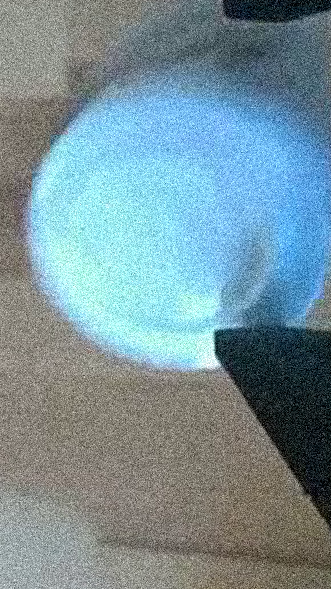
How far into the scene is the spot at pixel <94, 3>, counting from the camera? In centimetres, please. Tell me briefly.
The spot at pixel <94, 3> sits 21.1 cm from the camera.
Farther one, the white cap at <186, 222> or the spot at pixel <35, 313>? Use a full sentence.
Of the white cap at <186, 222> and the spot at pixel <35, 313>, the camera is farther from the spot at pixel <35, 313>.
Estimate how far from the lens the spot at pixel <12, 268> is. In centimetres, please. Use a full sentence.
The photo places the spot at pixel <12, 268> at a depth of 23.6 cm.
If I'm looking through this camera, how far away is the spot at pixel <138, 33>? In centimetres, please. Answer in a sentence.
The camera's distance to the spot at pixel <138, 33> comes out to 20.9 cm.
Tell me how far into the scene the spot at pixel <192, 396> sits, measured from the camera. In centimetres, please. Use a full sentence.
Measured from the camera, the spot at pixel <192, 396> is 22.8 cm away.
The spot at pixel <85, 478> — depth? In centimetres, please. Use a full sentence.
The spot at pixel <85, 478> lies at roughly 24.4 cm from the camera.
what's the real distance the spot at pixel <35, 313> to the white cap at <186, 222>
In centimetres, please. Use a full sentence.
The distance separating the spot at pixel <35, 313> and the white cap at <186, 222> is roughly 12.2 cm.
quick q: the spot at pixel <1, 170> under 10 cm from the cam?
No.
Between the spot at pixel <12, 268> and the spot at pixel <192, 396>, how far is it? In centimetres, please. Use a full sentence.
A straight line from the spot at pixel <192, 396> to the spot at pixel <12, 268> would be 7.0 cm long.
